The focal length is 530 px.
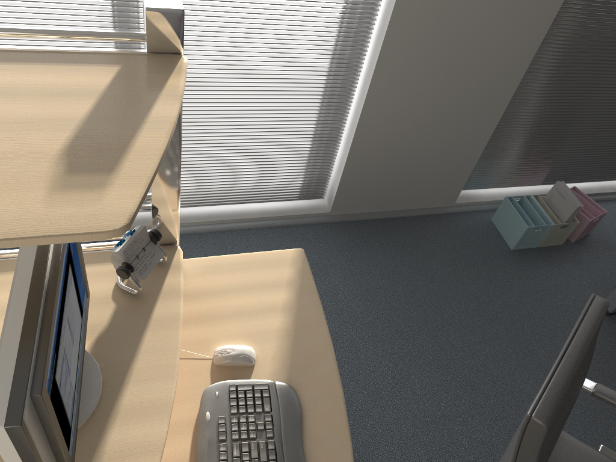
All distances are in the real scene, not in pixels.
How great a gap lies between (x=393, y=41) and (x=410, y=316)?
128 cm

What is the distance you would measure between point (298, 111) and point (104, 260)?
1.30 meters

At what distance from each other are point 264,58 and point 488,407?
5.84 feet

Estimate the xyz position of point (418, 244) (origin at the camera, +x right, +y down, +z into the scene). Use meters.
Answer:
(0.61, 0.08, 2.96)

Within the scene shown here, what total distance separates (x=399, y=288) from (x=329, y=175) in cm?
69

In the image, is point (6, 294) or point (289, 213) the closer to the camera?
point (6, 294)

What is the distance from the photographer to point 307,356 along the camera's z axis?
1.51m

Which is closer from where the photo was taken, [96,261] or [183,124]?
[96,261]

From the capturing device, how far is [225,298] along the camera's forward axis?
1.59m

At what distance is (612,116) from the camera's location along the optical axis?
309cm

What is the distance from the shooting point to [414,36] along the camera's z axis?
7.32ft

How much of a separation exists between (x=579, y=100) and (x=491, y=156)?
1.76 feet

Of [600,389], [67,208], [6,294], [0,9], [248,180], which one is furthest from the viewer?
[248,180]

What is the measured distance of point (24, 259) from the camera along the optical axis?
901mm

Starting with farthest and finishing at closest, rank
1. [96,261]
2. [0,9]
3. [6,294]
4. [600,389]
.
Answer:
[0,9] > [600,389] > [96,261] > [6,294]

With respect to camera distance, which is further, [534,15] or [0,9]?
[534,15]

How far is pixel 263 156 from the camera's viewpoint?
2.58m

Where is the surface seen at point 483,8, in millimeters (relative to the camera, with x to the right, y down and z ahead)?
(733, -926, 2224)

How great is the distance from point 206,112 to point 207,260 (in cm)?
88

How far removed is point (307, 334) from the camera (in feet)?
5.12

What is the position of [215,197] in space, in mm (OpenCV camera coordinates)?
(-470, -169, 2700)

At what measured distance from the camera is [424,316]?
2.62 meters

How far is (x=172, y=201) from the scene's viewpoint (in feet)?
4.50
